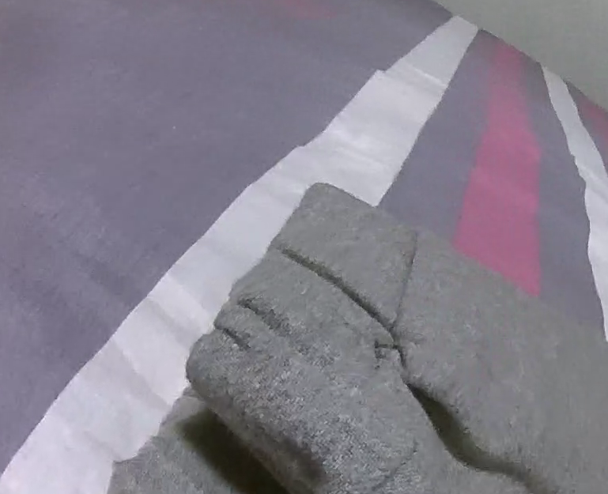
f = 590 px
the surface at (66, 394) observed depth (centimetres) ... 13.9
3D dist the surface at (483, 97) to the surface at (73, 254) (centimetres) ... 47.9
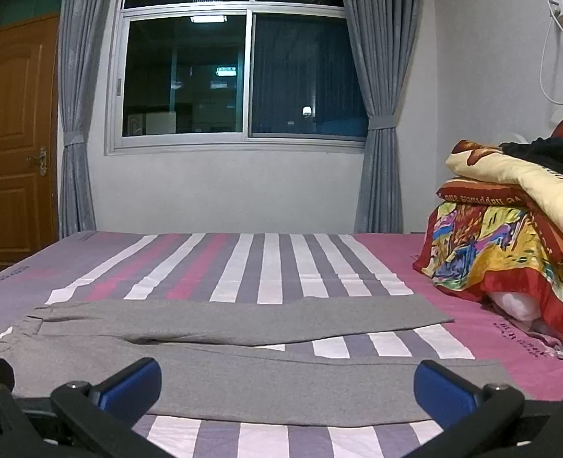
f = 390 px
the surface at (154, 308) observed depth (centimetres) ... 76.8
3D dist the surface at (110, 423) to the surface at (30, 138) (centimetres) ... 270.4
